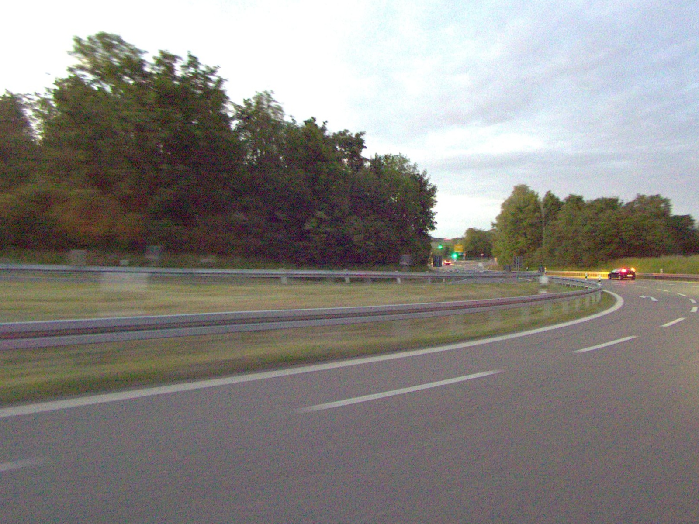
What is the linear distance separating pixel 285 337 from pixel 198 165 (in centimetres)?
2359

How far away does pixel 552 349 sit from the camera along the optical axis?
8.56 meters

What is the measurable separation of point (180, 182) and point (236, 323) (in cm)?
2402

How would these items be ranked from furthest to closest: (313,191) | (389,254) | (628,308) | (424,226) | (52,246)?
(424,226)
(389,254)
(313,191)
(52,246)
(628,308)

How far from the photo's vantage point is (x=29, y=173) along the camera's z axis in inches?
1200

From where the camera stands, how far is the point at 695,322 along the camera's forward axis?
1328cm

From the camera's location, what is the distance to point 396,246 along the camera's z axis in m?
40.6

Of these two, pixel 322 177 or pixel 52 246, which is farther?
pixel 322 177

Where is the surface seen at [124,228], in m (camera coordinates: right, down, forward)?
(-14.12, -2.05, 26.75)

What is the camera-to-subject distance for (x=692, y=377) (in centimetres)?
628

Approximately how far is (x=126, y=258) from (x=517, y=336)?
77.9ft

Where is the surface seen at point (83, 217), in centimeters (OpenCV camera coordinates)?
(-1654, -267, 2642)

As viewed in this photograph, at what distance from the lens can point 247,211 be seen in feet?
108

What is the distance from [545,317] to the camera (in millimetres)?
14988

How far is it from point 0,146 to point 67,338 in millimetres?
32062

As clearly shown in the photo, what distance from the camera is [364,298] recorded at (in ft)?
45.5

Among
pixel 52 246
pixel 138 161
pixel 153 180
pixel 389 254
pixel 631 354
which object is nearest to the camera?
pixel 631 354

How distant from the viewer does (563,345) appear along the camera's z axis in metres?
9.02

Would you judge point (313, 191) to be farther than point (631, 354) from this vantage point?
Yes

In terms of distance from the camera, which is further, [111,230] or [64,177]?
[64,177]

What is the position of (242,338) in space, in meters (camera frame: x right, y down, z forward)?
(-2.15, 1.47, 8.57)

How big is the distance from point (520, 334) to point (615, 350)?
2395 millimetres

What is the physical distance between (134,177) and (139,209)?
4151mm
